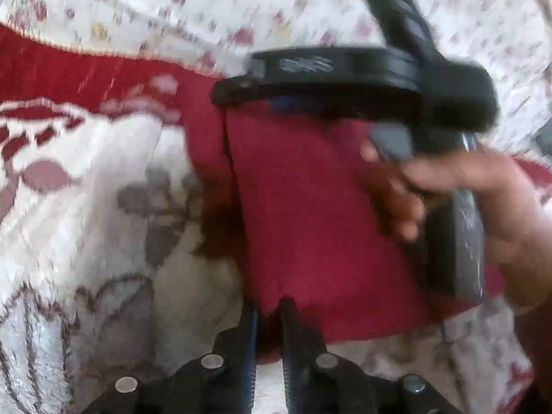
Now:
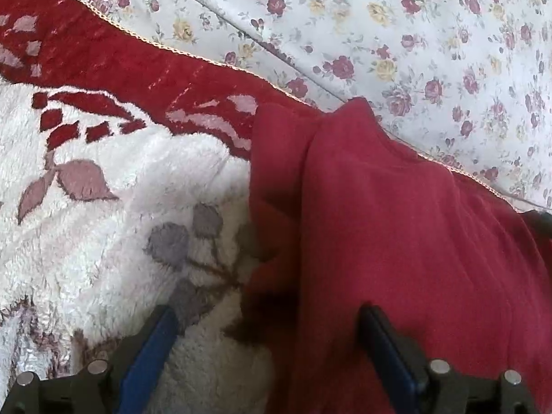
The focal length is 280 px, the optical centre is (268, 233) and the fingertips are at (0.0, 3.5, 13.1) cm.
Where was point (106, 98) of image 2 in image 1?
[43, 106]
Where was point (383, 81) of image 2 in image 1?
[280, 42]
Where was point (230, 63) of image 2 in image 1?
[143, 53]
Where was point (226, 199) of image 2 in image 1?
[169, 158]
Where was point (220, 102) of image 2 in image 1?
[144, 87]
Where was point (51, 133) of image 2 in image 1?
[3, 148]
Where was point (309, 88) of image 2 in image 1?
[217, 59]
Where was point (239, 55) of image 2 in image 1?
[151, 44]
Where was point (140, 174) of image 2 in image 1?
[94, 158]
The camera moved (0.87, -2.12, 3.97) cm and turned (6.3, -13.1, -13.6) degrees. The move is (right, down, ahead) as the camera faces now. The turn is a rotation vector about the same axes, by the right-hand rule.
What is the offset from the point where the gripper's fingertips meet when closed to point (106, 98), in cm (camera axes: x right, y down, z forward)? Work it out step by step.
Same point in image 1: (43, 106)
Lens distortion: too large to triangulate
Estimated depth ≈ 19.1 cm
Right of the camera ≈ -14.0 cm
Down from the camera ≈ -11.6 cm
From the fingertips = (right, down, depth) - fingertips = (-14.0, -11.6, 19.1) - (0.0, 3.5, 13.1) = (-14.0, -15.1, 6.0) cm
Between the fingers? no
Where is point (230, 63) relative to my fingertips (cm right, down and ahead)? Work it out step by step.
Same point in image 1: (143, 53)
Lens distortion: too large to triangulate
Estimated depth ≈ 25.5 cm
Right of the camera ≈ -4.1 cm
Down from the camera ≈ -18.0 cm
From the fingertips = (right, down, depth) - fingertips = (-4.1, -18.0, 25.5) - (0.0, 3.5, 13.1) = (-4.1, -21.5, 12.4) cm
Between the fingers? no
